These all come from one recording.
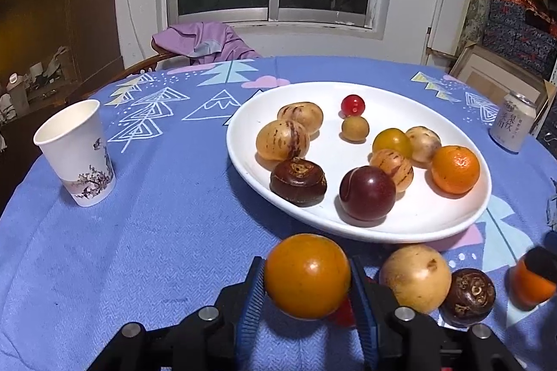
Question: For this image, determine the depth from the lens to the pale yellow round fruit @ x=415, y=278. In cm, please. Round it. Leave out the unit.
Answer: 13

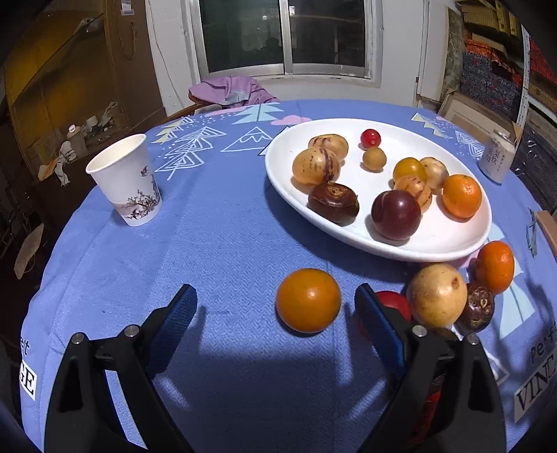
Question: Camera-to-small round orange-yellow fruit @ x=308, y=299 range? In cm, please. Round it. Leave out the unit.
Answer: 11

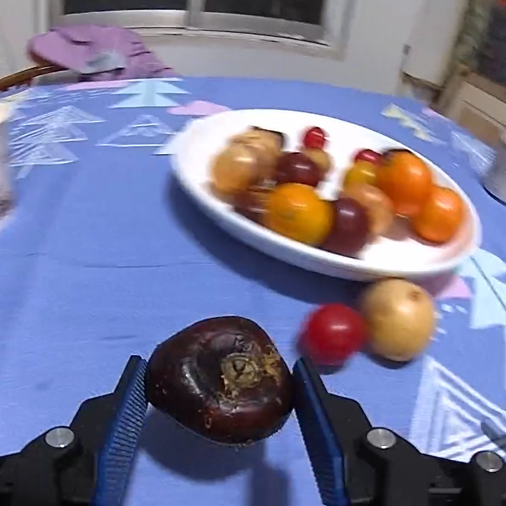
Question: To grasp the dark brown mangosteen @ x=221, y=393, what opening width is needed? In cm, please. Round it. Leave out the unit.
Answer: 4

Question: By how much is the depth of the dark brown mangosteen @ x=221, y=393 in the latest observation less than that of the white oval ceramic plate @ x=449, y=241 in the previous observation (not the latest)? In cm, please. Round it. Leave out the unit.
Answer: 4

